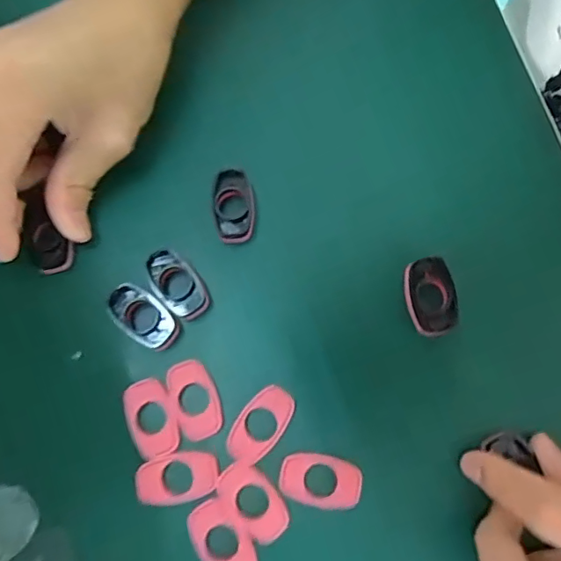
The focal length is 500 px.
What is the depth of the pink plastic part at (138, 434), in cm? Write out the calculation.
Endpoints: (139, 380), (162, 455)
True span ≈ 3.2 cm
Apparent span = √((162 − 139)² + (455 − 380)²) = 78 px
Distance = focal length × true span ÷ apparent span = 500 × 3.2 ÷ 78 = 20.5 cm
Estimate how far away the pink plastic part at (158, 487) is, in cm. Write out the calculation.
Endpoints: (135, 489), (218, 467)
True span ≈ 3.5 cm
Apparent span = √((218 − 135)² + (489 − 467)²) = 86 px
Distance = focal length × true span ÷ apparent span = 500 × 3.5 ÷ 86 = 20.3 cm
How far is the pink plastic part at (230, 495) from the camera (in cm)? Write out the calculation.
Endpoints: (226, 469), (282, 534)
True span ≈ 3.4 cm
Apparent span = √((282 − 226)² + (534 − 469)²) = 86 px
Distance = focal length × true span ÷ apparent span = 500 × 3.4 ÷ 86 = 19.8 cm
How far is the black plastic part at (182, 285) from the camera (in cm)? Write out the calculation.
Endpoints: (151, 254), (203, 313)
True span ≈ 3.4 cm
Apparent span = √((203 − 151)² + (313 − 254)²) = 79 px
Distance = focal length × true span ÷ apparent span = 500 × 3.4 ÷ 79 = 21.5 cm
